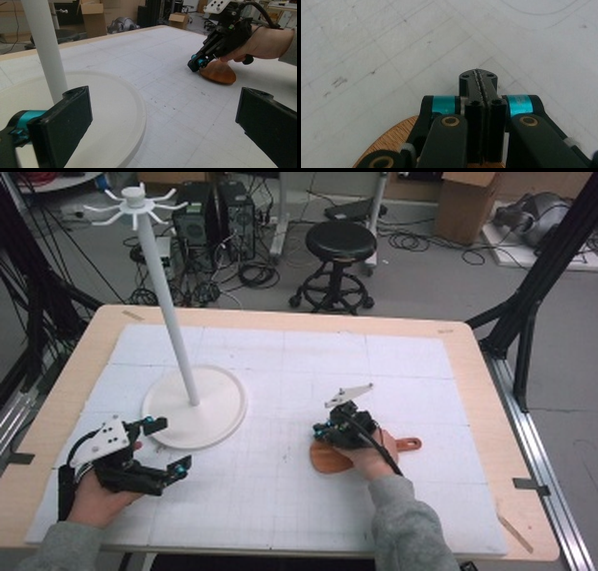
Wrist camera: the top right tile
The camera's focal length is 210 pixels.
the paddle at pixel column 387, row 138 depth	9 cm.
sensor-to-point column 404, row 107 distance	11 cm.
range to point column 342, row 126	11 cm.
